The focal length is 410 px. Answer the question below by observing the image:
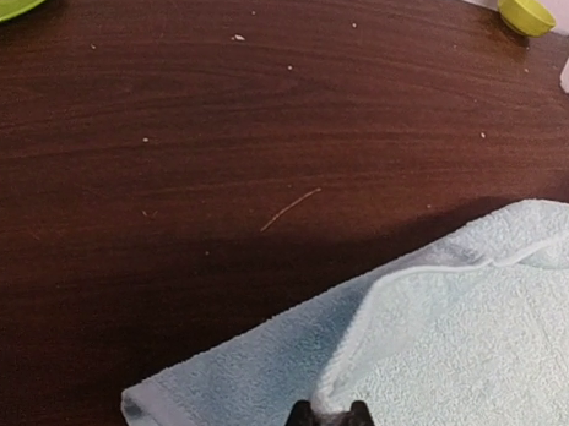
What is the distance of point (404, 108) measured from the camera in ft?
1.165

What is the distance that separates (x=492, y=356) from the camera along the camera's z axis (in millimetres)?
244

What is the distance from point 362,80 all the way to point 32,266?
304 millimetres

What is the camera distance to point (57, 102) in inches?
10.22

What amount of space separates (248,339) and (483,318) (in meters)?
0.166

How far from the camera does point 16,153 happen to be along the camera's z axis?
0.762 feet

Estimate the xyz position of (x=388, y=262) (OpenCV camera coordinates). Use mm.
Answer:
(69, 33, 266)

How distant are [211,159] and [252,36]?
5.84 inches

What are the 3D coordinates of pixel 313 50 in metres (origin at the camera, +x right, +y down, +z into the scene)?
(0.025, -0.150, 0.361)

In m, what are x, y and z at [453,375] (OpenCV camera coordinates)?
(0.104, 0.103, 0.231)

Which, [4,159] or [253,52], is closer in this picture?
[4,159]

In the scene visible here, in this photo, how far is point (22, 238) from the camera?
20.8cm

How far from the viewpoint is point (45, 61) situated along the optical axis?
0.275 metres

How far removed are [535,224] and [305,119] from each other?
0.193 meters

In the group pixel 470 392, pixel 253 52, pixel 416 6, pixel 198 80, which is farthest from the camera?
pixel 416 6

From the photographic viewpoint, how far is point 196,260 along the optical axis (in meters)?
0.233

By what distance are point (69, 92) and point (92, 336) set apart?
17.6 cm

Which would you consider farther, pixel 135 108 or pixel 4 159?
pixel 135 108

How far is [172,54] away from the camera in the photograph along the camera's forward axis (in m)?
0.312

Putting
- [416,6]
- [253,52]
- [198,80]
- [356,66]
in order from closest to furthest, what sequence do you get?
1. [198,80]
2. [253,52]
3. [356,66]
4. [416,6]

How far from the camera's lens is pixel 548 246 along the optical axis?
0.267 metres

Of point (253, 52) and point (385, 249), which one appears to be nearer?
point (385, 249)

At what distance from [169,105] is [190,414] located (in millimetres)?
207
